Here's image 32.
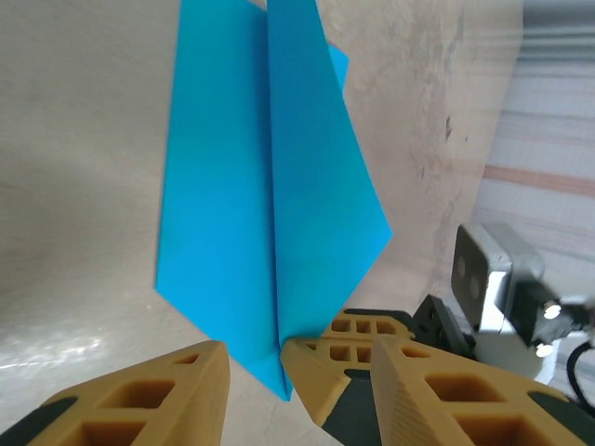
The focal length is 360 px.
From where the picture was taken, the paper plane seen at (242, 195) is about 14.6 cm away.
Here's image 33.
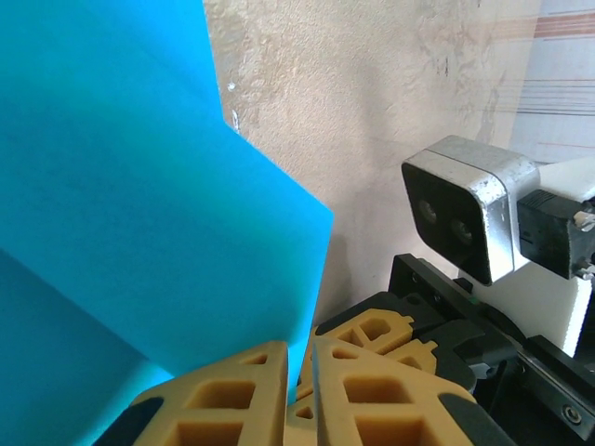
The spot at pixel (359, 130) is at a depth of 15.3 cm.
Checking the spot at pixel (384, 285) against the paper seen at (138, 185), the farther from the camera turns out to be the spot at pixel (384, 285).
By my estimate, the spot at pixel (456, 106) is 26.2 cm from the camera.
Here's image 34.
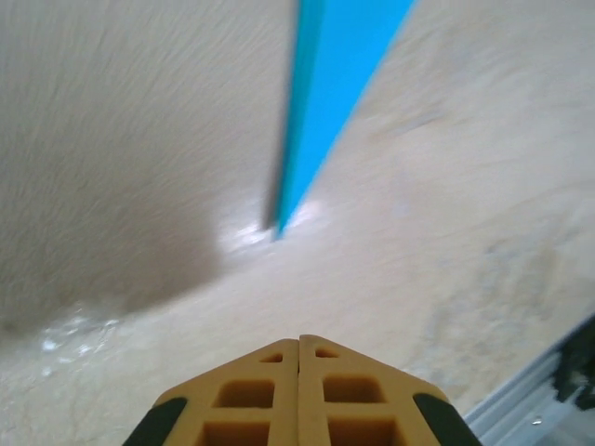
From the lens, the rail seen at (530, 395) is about 30.3 cm away.
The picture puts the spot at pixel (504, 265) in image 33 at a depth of 11.7 cm.
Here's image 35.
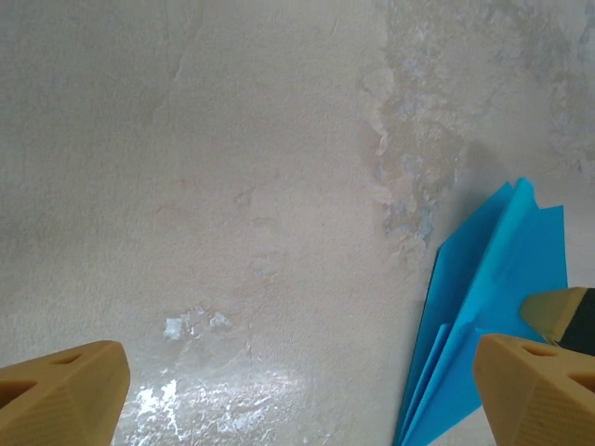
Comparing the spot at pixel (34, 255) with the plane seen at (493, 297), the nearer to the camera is the spot at pixel (34, 255).
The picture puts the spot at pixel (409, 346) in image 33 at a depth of 13.1 cm.
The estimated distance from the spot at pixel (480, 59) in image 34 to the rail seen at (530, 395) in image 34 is 29.7 cm.
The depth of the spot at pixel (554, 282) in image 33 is 12.2 cm.
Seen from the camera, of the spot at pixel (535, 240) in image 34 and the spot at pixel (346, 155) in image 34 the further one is the spot at pixel (535, 240) in image 34.
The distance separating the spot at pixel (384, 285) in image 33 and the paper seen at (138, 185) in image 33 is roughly 18.0 cm.
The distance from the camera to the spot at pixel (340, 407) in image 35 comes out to 20.4 cm.
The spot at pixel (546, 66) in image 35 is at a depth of 29.1 cm.
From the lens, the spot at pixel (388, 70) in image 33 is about 16.2 cm away.
